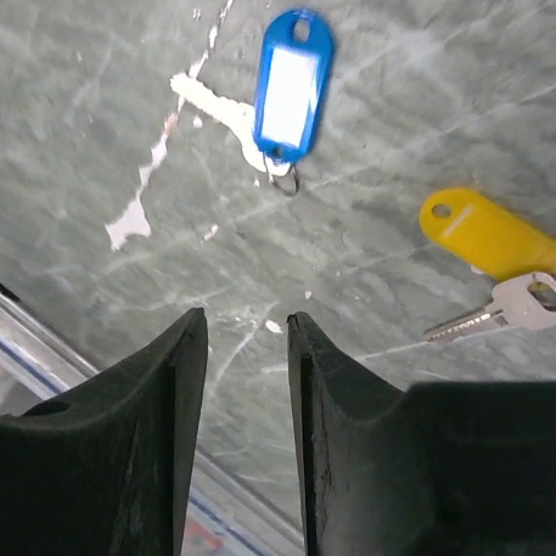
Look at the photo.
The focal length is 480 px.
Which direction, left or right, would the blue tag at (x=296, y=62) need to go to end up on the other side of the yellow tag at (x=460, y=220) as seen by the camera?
Right.
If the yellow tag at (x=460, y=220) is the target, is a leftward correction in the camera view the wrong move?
Yes.
